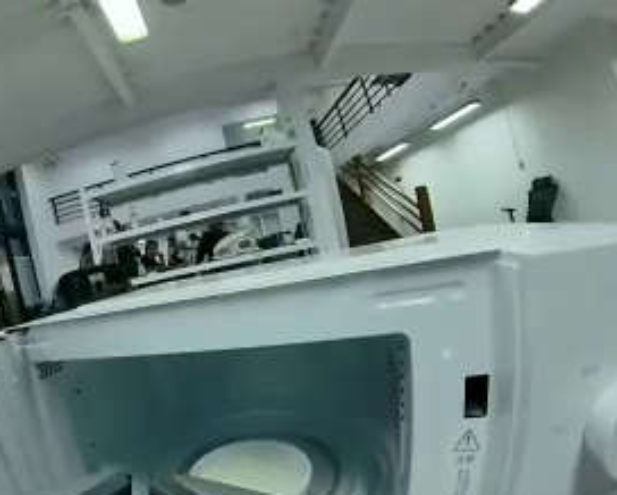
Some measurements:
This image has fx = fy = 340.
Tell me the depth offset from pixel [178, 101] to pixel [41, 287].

0.96 m farther.

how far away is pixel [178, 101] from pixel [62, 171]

Somewhere around 2.64 m.

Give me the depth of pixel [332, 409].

0.45 m or so.

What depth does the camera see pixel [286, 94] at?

3.57 m or so.

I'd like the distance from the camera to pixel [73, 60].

About 2.22 m.

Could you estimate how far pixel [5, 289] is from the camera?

That's 3.76 m.

